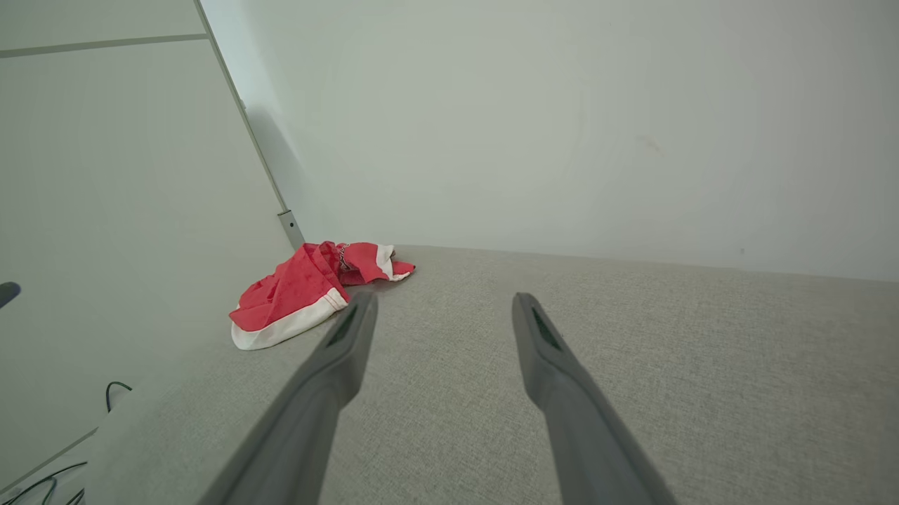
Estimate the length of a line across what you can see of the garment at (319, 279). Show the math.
True span ~ 20.8 cm
Edge pixels: (232, 326), (383, 245)
Span in pixels = sqrt((383 - 232)**2 + (326 - 245)**2) = 171 px
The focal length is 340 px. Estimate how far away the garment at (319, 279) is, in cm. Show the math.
Distance from the camera = focal length * true span / span in pixels = 340 * 20.8 / 171 = 41.4 cm
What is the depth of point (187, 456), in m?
0.281
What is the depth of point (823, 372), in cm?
18.3
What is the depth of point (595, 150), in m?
0.572
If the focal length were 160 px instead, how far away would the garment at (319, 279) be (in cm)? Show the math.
Distance from the camera = focal length * true span / span in pixels = 160 * 20.8 / 171 = 19.5 cm
